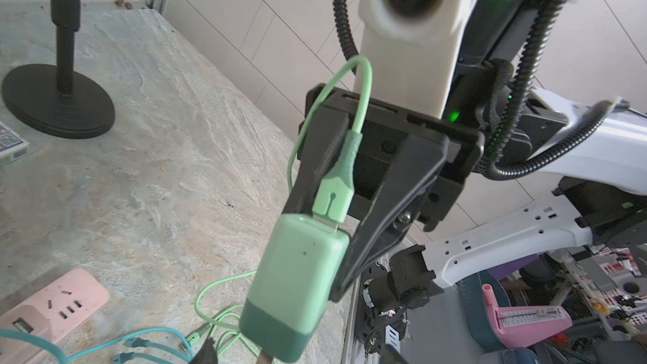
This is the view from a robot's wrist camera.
Prompt: Relative to the pink power strip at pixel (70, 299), is the gripper on the right? (Y/N)
Response: Y.

Prompt: Name the horizontal side of the green plug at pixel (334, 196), as seen in the picture, where the gripper is.
Response: Left.

Prompt: The pink power strip won't move. To reach it, does the green plug go up or down in the image?
Response: Down.

Prompt: Hey, can you tell me whether the pink power strip is closer to the camera or farther from it than the green plug?
Response: Farther.

